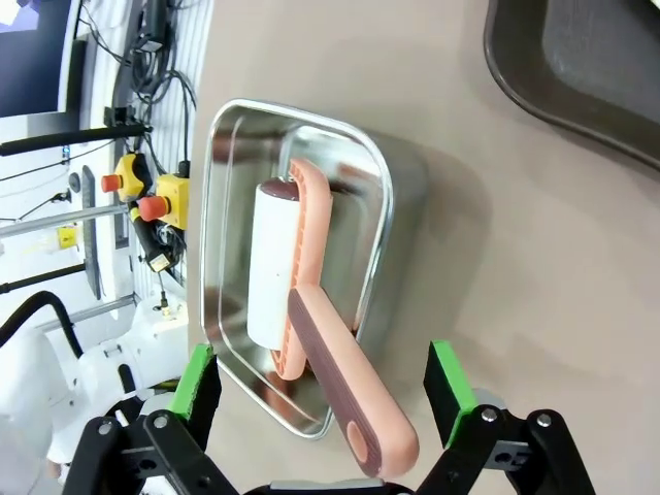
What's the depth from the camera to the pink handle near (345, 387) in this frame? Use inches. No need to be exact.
approximately 5 in
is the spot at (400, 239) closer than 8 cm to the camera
nope
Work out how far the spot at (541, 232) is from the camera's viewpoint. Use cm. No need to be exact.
approximately 16 cm
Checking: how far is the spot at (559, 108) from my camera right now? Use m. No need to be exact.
approximately 0.12 m
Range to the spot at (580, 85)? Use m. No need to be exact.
approximately 0.12 m
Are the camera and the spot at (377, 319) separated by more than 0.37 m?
nope
